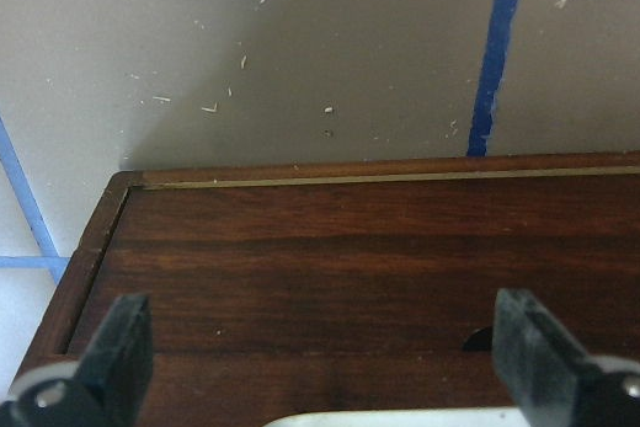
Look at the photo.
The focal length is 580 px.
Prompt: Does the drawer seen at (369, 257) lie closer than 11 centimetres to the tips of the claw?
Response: yes

